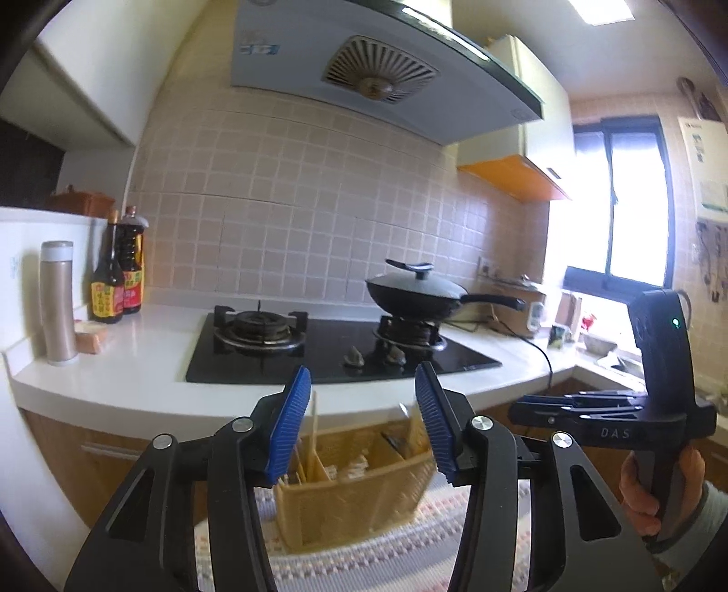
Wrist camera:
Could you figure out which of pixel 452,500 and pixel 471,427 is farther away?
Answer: Pixel 452,500.
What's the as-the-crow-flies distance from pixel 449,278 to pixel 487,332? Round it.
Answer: 11 inches.
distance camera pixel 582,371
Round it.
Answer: 29 inches.
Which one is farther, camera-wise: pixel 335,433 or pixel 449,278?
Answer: Pixel 449,278.
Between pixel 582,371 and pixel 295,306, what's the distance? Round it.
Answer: 40 inches.
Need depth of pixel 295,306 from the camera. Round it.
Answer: 36 inches.
